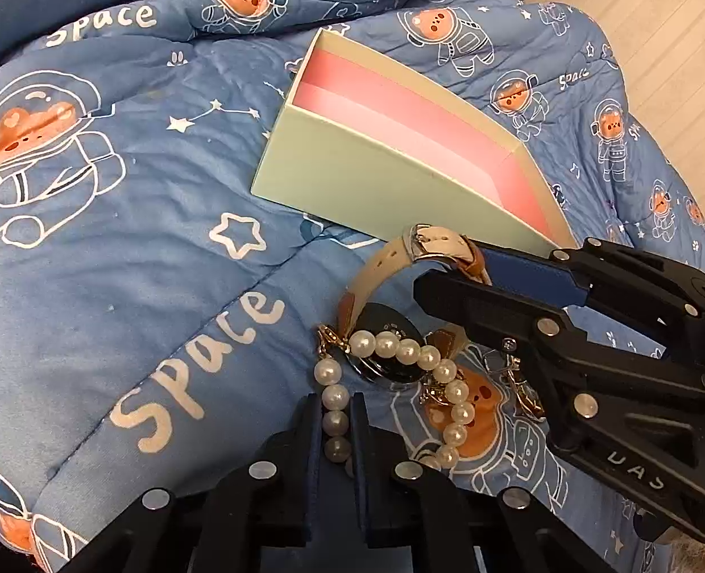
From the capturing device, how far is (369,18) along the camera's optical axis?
281 mm

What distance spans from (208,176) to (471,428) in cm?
16.1

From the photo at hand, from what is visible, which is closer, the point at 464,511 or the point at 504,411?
the point at 464,511

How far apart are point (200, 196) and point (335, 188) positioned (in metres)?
0.058

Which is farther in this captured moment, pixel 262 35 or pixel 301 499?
pixel 262 35

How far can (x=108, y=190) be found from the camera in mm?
107

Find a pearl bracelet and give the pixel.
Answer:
[398, 349]

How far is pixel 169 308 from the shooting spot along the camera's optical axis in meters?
0.104

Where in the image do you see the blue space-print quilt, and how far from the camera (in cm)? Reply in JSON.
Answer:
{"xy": [111, 250], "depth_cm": 10.0}

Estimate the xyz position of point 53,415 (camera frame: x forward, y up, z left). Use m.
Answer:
(0.066, -0.035, 0.085)

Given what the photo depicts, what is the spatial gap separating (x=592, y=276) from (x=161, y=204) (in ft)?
0.561

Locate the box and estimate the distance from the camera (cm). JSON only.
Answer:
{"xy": [373, 181], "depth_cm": 14.6}

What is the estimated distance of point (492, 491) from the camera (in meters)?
0.125

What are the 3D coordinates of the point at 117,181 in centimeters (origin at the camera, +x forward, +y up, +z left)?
(11.1, 4.4, 9.2)

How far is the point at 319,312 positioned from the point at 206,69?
0.181 meters

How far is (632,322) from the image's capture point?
10.8 centimetres

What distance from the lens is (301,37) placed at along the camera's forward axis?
271 mm

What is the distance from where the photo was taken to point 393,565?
0.089 meters

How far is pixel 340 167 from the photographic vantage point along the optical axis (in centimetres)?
14.0

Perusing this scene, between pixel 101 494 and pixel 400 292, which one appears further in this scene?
pixel 400 292
